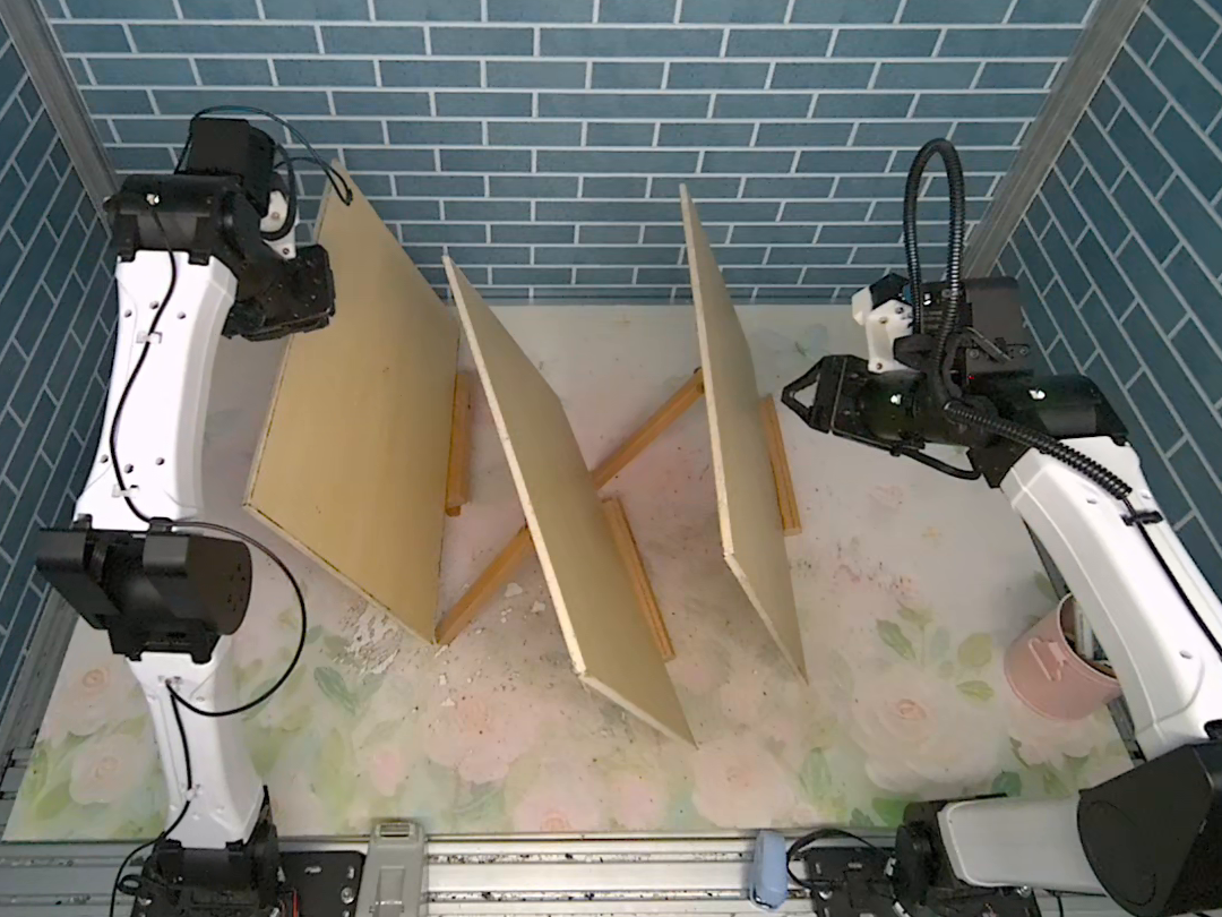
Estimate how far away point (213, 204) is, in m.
0.546
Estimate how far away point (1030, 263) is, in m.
1.102
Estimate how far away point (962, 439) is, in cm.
56.3
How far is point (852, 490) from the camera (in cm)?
103.3
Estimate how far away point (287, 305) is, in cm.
70.6
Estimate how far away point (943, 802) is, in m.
0.661
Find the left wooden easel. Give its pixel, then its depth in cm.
(458, 481), 96.7 cm
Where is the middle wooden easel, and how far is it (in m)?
(463, 486), 0.963 m
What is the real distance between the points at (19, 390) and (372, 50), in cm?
54.9
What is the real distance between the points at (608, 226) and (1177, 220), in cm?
63.7
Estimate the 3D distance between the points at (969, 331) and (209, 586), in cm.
54.3
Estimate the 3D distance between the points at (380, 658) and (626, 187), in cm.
66.1
